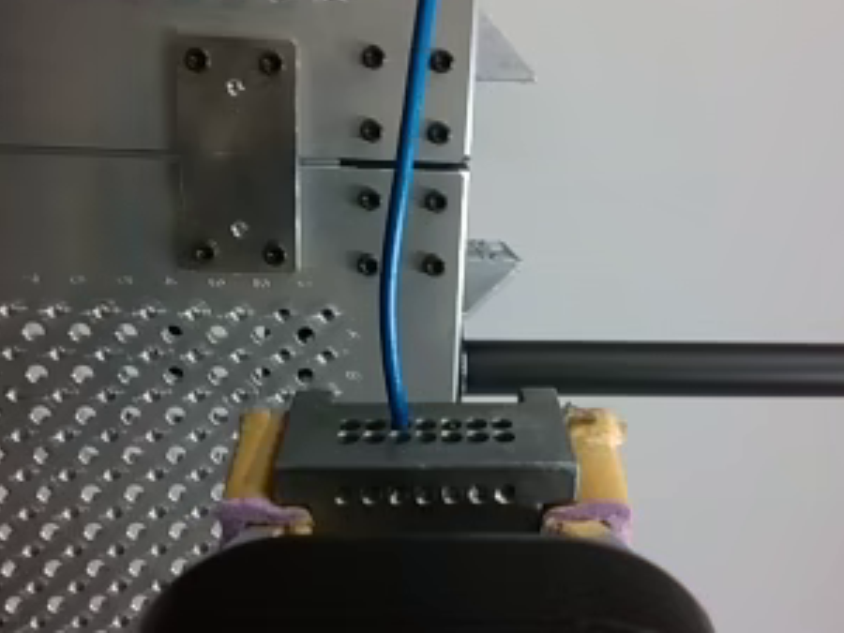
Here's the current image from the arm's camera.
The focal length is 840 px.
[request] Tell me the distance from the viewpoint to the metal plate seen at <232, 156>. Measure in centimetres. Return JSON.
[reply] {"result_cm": 36.7}
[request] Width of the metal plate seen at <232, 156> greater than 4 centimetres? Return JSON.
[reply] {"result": true}
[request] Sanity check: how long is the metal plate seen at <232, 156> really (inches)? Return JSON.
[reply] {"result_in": 3.9}
